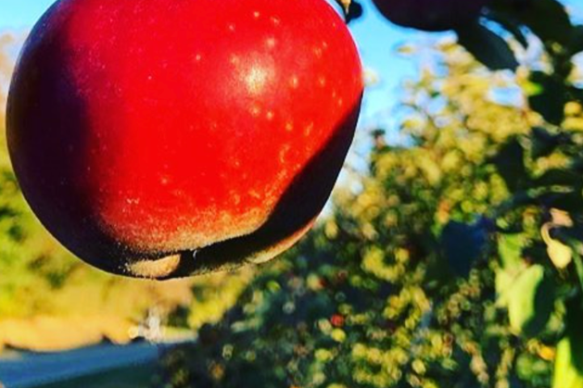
The Euclidean distance from the ripe red apple at [183, 117] to the point at [71, 105] measures 2.8 centimeters.
The distance of the point at [253, 206] from the point at [302, 118] is about 2.5 centimeters.
The distance between the lens and the ripe red apple at [183, 117] is 33.4 centimeters.
